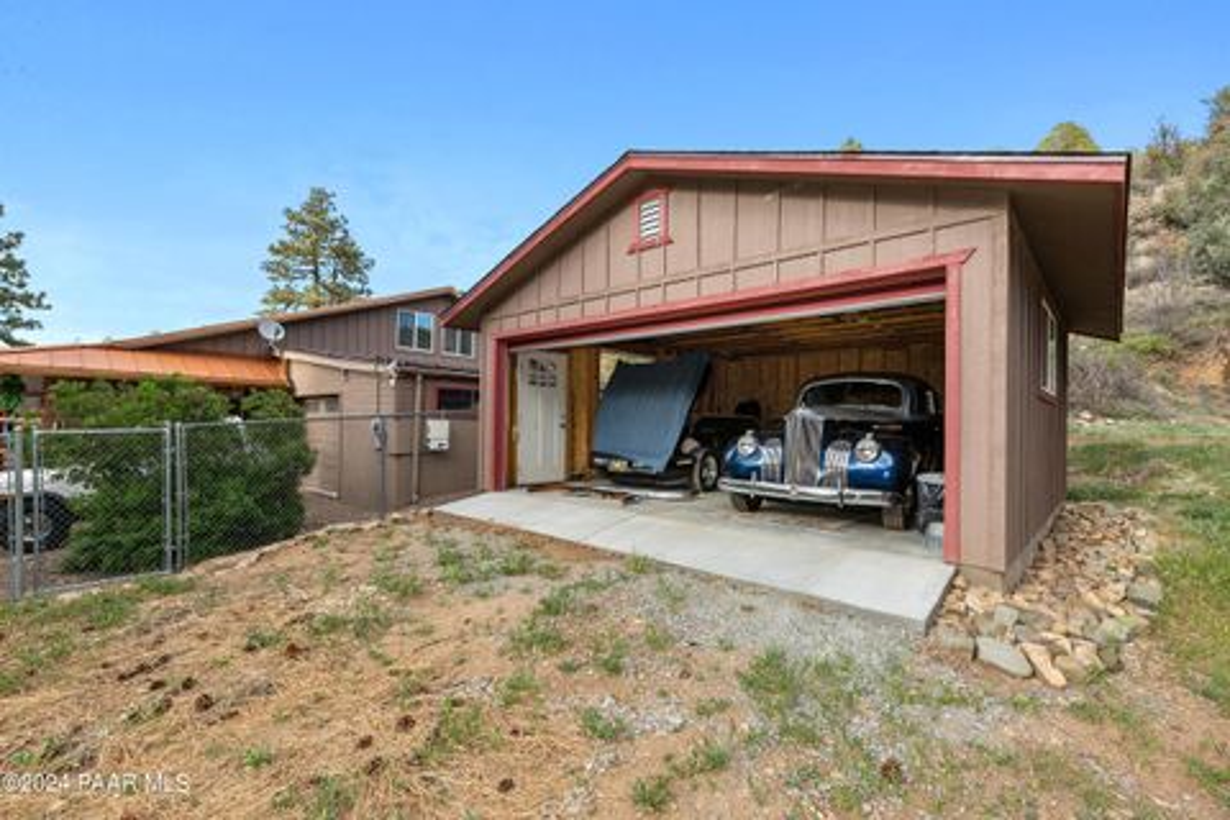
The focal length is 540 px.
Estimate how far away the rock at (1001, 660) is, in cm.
311.1
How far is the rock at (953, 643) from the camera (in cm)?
325.6
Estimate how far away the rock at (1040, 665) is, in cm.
303.1
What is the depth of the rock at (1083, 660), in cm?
313.6
